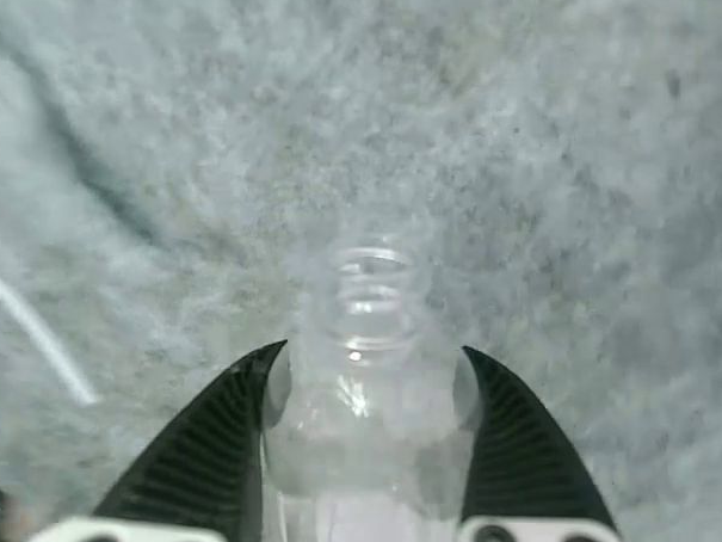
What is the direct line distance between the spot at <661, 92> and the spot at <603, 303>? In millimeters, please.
approx. 55 mm
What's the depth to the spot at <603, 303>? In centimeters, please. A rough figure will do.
approx. 15 cm
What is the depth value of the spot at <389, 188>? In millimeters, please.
approx. 140 mm
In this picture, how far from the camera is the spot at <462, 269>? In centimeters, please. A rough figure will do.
approx. 15 cm
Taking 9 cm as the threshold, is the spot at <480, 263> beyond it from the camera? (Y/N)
Y
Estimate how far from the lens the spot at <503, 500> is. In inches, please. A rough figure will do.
approx. 3 in
